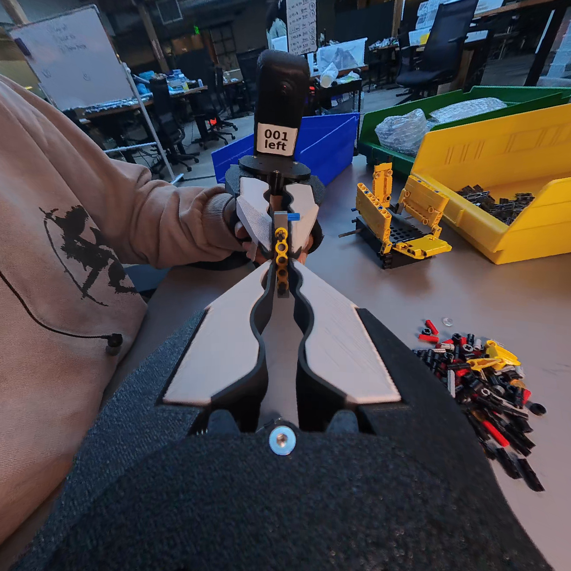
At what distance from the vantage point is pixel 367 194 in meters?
0.29

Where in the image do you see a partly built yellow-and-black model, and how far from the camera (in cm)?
(398, 222), 33.6 cm

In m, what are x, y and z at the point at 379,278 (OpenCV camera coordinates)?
(0.116, -0.009, 0.298)

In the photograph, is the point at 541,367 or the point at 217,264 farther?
the point at 217,264

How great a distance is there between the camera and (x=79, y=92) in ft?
7.83

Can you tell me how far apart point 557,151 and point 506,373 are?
426mm

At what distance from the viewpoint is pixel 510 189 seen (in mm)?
393

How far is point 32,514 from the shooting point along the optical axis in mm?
175

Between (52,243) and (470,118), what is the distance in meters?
0.59

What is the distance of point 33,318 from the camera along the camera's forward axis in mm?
187

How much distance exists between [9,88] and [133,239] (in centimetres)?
18.5

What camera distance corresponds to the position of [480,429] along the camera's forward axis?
0.16 metres

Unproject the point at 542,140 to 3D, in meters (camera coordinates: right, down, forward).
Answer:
(0.397, -0.223, 0.370)

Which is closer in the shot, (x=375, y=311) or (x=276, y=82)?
(x=276, y=82)

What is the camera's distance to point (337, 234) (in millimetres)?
385

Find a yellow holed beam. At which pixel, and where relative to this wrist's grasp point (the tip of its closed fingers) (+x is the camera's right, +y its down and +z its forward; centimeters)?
[281, 256], offset (-0.3, -0.3, -0.8)

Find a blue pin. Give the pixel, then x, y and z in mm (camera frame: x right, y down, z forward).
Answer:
(294,216), at (6, -45, 158)

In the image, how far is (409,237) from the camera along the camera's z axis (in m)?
0.30

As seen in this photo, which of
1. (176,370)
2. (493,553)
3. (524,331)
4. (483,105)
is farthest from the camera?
(483,105)

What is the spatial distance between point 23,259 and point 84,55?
330.8 centimetres

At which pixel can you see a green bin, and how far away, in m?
(525, 92), 0.468 m

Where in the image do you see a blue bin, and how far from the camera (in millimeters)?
(324, 142), 441 millimeters
